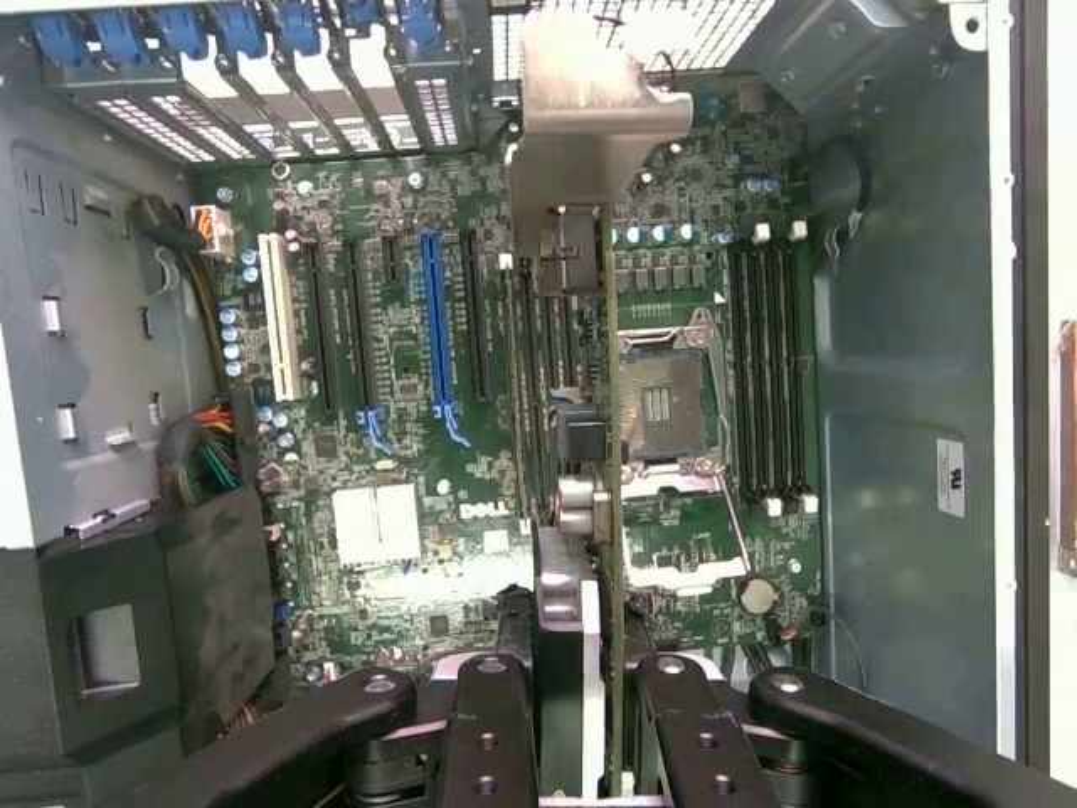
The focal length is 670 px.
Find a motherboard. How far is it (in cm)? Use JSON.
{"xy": [376, 298], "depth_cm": 35.3}
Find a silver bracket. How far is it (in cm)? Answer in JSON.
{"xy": [970, 34], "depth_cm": 21.3}
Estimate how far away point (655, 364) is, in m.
0.362
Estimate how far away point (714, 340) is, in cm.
36.2
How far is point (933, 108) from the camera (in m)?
0.248
